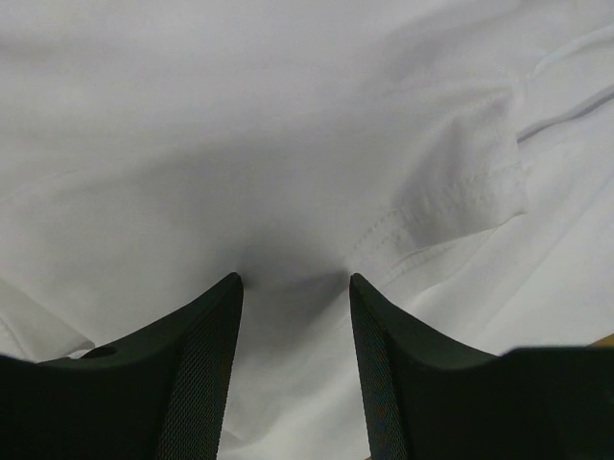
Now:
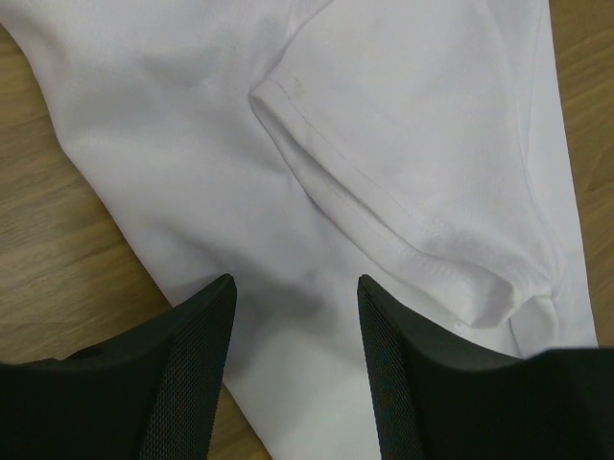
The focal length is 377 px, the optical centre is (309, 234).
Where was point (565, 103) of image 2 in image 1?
out of view
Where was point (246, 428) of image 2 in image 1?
out of view
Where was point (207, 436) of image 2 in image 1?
on the gripper
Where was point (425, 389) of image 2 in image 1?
on the gripper
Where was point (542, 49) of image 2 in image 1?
out of view
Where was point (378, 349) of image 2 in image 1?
on the gripper
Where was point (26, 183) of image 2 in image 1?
out of view
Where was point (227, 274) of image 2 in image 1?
on the gripper
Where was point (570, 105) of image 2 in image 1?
out of view
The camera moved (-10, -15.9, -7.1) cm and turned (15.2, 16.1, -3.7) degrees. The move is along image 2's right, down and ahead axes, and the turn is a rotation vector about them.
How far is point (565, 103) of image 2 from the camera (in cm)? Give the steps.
In image 1: out of view, so can't triangulate
Estimated depth ≈ 22.7 cm
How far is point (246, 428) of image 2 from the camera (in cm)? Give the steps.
In image 1: out of view, so can't triangulate
Estimated depth ≈ 16.4 cm
